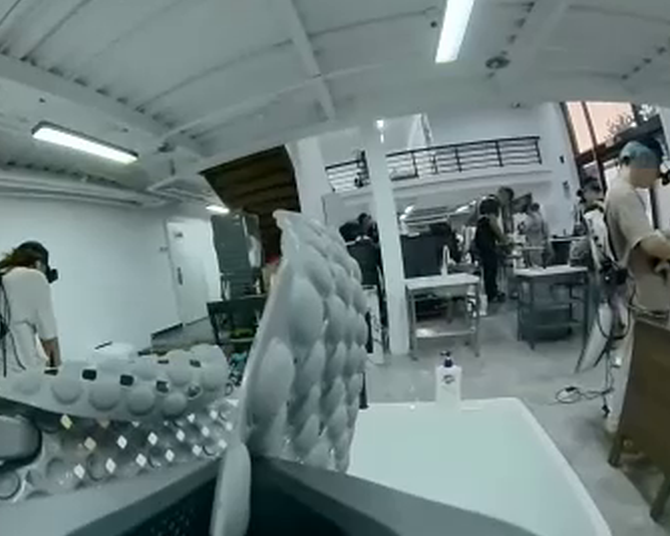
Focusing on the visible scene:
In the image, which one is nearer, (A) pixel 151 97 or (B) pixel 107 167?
(A) pixel 151 97

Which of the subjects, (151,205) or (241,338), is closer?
(241,338)

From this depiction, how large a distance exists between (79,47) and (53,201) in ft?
7.155

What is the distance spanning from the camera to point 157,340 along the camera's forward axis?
162.17 inches

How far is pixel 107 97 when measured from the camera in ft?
6.316

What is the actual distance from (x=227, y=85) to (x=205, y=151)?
127.8 centimetres

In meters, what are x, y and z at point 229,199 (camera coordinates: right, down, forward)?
(-1.570, -1.088, 4.489)

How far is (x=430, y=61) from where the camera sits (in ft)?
8.790

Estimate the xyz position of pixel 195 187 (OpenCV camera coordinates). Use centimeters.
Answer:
(-216.1, -135.4, 451.6)

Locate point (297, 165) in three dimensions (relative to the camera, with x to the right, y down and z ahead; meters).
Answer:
(-0.420, -1.272, 3.748)

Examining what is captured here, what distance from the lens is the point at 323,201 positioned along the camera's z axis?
4.732m

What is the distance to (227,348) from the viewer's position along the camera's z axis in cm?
326.2

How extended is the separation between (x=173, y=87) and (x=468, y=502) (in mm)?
3207

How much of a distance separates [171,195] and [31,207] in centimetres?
207.0

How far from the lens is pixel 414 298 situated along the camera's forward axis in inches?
126.54

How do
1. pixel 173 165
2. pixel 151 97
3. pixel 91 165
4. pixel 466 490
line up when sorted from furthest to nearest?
pixel 173 165 > pixel 91 165 > pixel 151 97 > pixel 466 490

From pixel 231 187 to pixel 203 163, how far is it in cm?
79.8

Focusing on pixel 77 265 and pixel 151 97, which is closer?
pixel 151 97

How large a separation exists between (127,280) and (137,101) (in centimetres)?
261.8

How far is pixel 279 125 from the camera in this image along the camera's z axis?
344.3 cm

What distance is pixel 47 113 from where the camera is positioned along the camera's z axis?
1717 mm

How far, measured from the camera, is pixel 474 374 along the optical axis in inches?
102.22

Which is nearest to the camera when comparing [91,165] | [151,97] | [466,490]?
[466,490]
